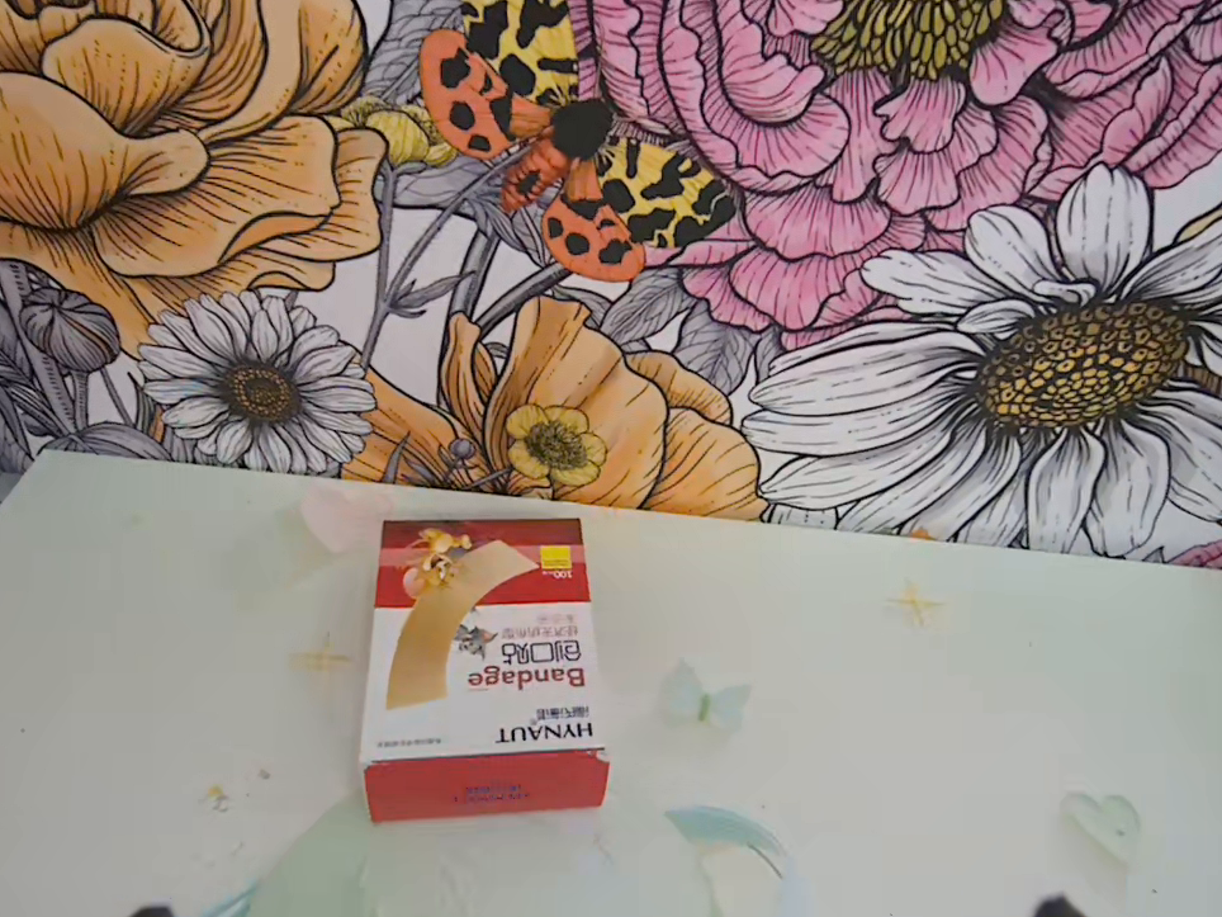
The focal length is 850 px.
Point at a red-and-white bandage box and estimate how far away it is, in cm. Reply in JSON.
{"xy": [488, 666], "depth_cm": 38.1}
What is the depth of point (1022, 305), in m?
0.444
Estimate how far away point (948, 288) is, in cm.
43.8
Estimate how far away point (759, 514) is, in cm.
53.7
